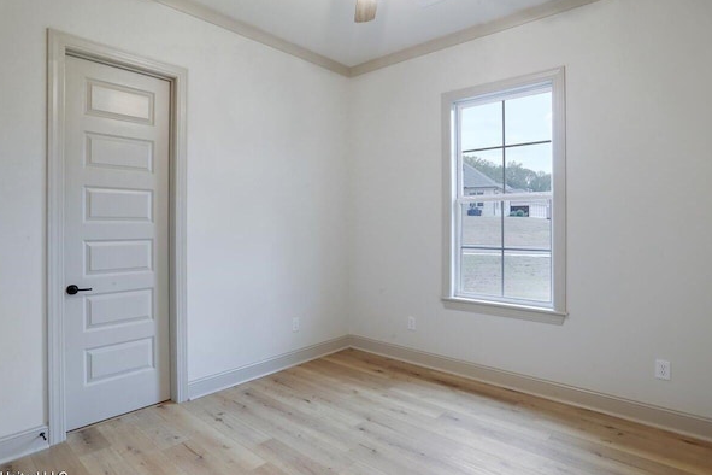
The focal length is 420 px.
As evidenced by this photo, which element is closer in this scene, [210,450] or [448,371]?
[210,450]

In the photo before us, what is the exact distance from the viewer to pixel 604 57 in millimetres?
2911

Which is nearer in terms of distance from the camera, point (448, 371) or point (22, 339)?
point (22, 339)

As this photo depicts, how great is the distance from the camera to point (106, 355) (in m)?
2.74

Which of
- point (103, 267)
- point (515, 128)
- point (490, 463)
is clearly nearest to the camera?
point (490, 463)

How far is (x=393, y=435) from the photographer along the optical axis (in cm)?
259

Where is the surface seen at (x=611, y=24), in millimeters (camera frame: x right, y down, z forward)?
(1710, -1423, 2879)

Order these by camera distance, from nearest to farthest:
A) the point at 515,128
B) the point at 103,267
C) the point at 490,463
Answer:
the point at 490,463 < the point at 103,267 < the point at 515,128

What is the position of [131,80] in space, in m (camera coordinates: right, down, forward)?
(-1.52, -1.06, 2.85)

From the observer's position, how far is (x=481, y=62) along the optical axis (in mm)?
3485

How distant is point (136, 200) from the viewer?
9.44ft

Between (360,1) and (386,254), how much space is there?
2365 mm

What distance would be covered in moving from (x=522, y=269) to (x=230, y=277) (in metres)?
2.33

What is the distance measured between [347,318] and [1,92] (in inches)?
130

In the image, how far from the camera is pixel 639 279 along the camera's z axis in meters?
2.80

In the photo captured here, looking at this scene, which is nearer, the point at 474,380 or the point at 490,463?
the point at 490,463

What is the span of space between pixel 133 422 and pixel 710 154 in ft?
13.0

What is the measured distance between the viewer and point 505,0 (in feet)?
10.1

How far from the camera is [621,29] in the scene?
2.85 m

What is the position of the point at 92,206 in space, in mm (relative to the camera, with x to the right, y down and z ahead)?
(-1679, -195, 2666)

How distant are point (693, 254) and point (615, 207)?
51 cm

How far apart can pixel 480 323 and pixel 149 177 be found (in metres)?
2.78

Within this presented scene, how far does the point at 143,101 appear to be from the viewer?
9.57 ft
